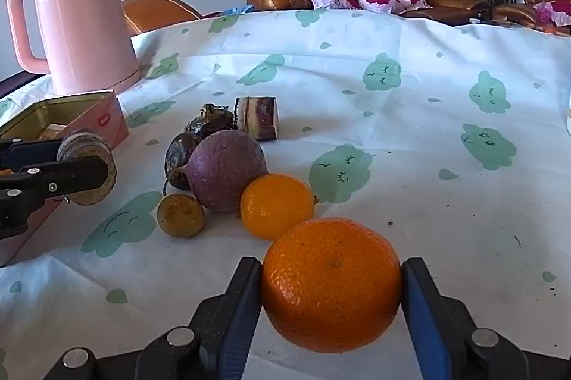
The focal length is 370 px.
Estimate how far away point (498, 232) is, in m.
0.193
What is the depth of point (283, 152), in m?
0.278
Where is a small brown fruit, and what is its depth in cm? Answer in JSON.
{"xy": [181, 217], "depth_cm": 19.4}
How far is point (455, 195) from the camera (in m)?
0.222
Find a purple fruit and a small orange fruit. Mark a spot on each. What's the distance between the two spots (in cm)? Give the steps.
Purple fruit: pixel (227, 161), depth ≈ 19.8 cm
Small orange fruit: pixel (330, 273), depth ≈ 10.4 cm
Offset in the image plane ≈ 6.7 cm
Depth offset = 19.8 - 10.4 = 9.4 cm
Total distance = √(offset in the image plane² + depth offset²) = √(6.7² + 9.4²) = 11.5 cm
